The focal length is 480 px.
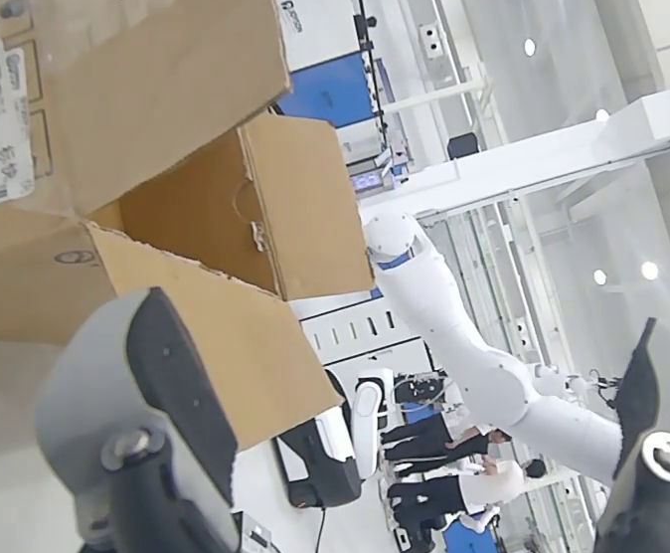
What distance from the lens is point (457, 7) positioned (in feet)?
20.50

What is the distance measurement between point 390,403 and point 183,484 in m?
2.53

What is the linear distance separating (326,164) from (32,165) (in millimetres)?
398

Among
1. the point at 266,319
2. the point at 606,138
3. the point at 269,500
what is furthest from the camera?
the point at 606,138

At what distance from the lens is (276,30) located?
18.1cm

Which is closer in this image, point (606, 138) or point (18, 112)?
point (18, 112)

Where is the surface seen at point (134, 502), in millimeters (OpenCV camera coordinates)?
(-31, 35, 76)

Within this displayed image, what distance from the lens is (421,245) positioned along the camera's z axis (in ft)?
2.50

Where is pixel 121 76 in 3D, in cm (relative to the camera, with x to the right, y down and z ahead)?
(-9.2, -8.7, 22.3)

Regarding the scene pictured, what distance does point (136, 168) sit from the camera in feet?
0.70

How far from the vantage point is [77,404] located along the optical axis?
0.09 metres

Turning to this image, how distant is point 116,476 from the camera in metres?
0.08

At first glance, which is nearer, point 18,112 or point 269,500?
point 18,112

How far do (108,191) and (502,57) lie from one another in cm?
707.9

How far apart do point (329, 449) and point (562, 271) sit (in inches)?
207.12

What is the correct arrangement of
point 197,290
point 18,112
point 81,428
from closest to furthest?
point 81,428 < point 18,112 < point 197,290

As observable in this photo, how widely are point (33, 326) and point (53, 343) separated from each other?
0.07 m

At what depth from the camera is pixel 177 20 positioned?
210 millimetres

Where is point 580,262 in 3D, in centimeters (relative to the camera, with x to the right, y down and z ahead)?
(344.1, -21.6, 627.8)

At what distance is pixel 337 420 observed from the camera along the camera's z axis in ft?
7.92

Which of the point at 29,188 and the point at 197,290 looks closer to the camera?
the point at 29,188

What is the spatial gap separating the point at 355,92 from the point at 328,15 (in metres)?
0.90

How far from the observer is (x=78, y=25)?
0.24m
